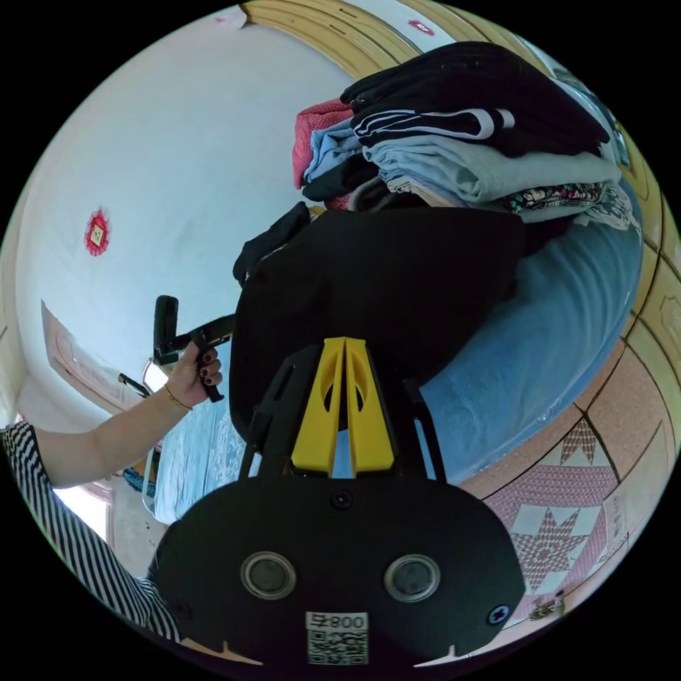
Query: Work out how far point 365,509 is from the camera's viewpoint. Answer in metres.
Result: 0.042
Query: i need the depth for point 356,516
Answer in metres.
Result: 0.041
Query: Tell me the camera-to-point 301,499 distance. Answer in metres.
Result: 0.044
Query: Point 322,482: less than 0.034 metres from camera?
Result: No
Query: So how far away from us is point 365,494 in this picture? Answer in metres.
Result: 0.046
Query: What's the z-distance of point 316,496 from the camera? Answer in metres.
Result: 0.045
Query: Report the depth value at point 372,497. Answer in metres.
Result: 0.045
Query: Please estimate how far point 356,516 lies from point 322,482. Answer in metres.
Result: 0.013
